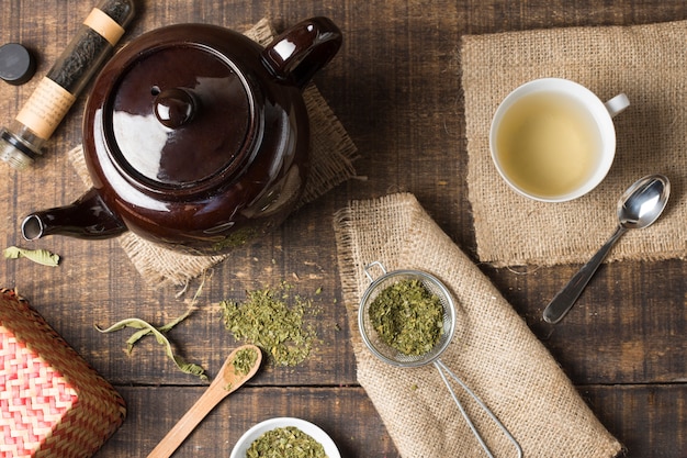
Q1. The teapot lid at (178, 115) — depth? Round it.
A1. Approximately 24 inches.

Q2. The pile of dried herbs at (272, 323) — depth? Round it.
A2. Approximately 31 inches.

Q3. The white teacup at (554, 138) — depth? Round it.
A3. Approximately 30 inches.

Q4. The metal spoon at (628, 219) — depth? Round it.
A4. Approximately 30 inches.

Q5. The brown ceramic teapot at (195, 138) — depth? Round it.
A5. Approximately 25 inches.

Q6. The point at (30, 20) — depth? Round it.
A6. Approximately 32 inches.

